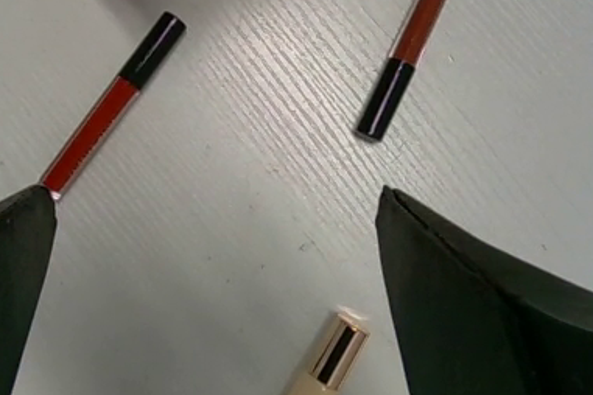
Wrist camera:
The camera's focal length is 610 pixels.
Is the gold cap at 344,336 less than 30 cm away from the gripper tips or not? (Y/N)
Y

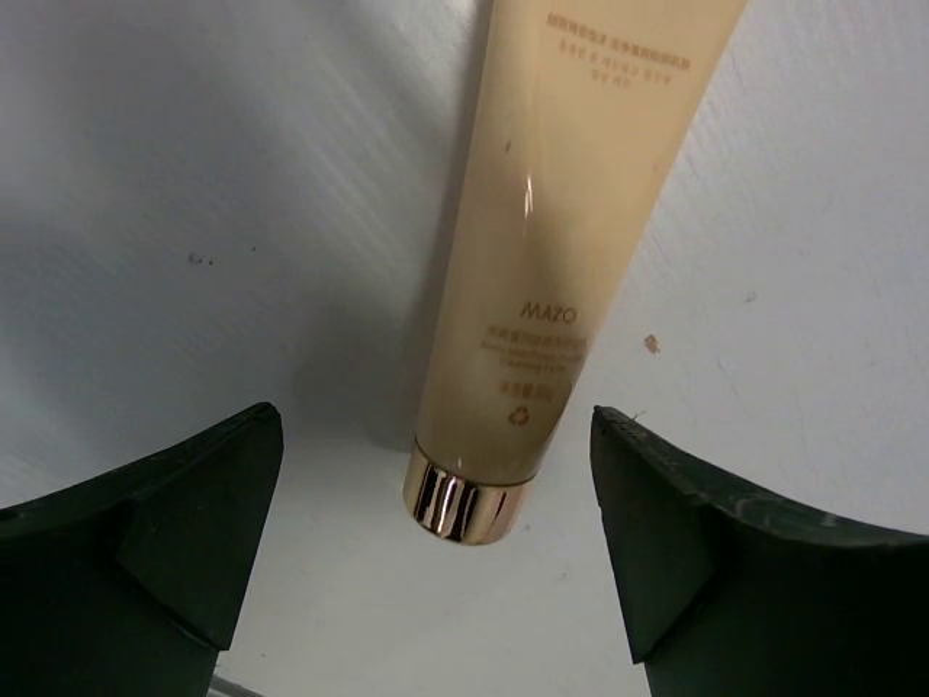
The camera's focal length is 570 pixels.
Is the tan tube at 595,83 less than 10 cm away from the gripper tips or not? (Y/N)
Y

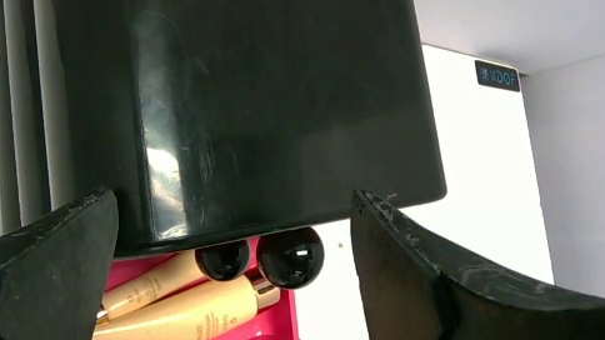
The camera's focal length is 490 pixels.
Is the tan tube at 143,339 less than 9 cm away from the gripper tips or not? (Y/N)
N

